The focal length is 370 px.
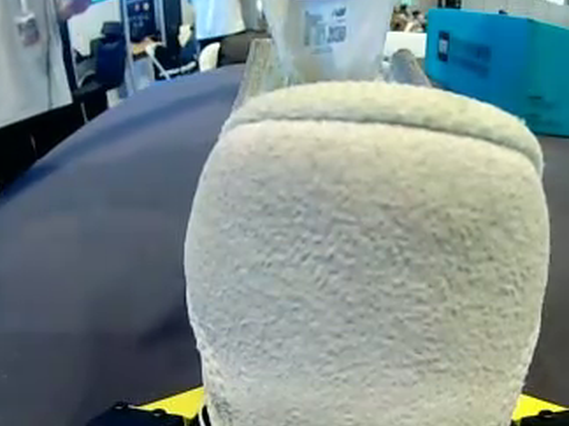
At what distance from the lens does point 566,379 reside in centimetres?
10.9

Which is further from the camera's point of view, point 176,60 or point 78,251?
point 176,60

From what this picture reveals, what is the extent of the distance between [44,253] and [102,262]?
72 mm

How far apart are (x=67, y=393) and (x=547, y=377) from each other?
0.216 m

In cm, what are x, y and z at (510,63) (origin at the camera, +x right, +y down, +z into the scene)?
(24.7, -18.2, 34.2)

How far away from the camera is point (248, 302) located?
0.200 ft

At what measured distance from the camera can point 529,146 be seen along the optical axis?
54mm

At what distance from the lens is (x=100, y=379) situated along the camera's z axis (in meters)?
0.144

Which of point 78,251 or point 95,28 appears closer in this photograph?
point 78,251

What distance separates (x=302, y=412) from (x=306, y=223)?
0.033 metres

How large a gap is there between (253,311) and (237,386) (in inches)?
0.63

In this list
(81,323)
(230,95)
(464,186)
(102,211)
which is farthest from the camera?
(230,95)

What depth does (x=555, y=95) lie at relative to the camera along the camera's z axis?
32.4 cm

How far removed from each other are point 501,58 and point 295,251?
43.8 cm

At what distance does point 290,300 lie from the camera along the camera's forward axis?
0.192ft

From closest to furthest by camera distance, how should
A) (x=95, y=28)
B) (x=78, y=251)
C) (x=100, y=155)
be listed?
1. (x=78, y=251)
2. (x=100, y=155)
3. (x=95, y=28)

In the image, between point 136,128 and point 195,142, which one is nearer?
point 195,142

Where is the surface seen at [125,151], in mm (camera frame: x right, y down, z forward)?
(-194, -77, 415)

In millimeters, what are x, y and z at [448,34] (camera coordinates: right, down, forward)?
(250, -301, 509)

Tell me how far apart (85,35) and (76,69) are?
1.071 m

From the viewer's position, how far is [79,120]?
2.759 meters

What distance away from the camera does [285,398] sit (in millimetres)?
59

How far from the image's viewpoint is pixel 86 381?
0.470ft
